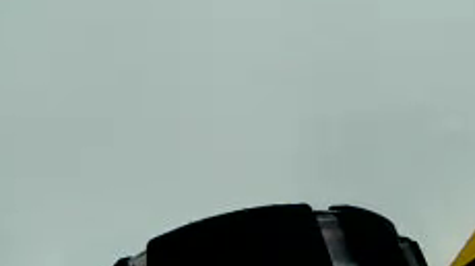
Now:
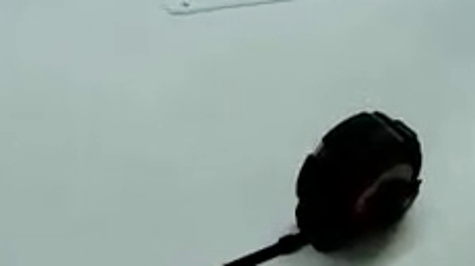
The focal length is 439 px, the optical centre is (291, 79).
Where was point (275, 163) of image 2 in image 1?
[154, 192]
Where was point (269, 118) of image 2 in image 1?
[205, 104]
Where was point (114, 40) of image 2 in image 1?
out of view
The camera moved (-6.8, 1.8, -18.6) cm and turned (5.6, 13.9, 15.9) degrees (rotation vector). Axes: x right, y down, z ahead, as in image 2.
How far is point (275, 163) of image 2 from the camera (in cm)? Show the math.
Match in image 1: (154, 192)
Lens distortion: too large to triangulate
Estimated depth ≈ 34.0 cm
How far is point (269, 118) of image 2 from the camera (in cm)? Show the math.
Match in image 1: (205, 104)
Lens distortion: small
Corrected for the turn = (205, 104) rotated by (-5.6, -13.9, -15.9) degrees = (104, 191)
Parallax in x = 104 - 269 = -165 px
Pixels from centre = 104 - 291 = -187 px
Depth = (focal length * move right - pixels from centre * move ahead) / parallax = (439 * (-6.8) - (-187) * (-18.6)) / (-165) = (-2985.2 - 3478.2) / (-165) = -6463.4 / (-165) = 39.2 cm
